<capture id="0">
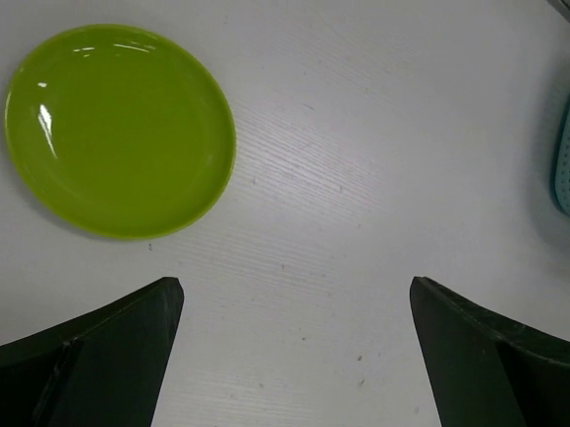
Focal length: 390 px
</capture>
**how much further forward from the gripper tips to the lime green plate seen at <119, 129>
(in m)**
0.159

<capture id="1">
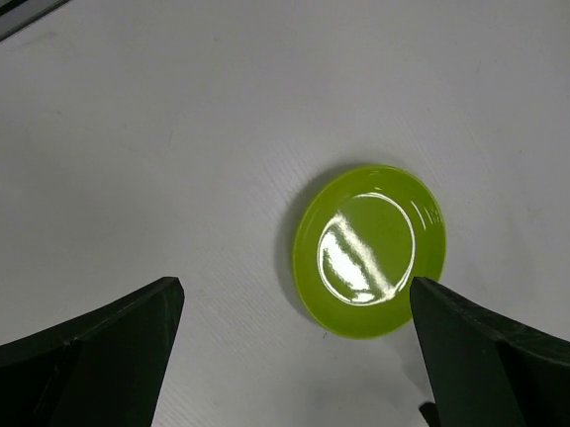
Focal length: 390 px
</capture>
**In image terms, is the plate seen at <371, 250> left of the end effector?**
No.

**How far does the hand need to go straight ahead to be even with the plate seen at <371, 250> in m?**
0.126

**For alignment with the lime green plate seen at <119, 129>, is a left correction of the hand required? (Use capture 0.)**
Yes.

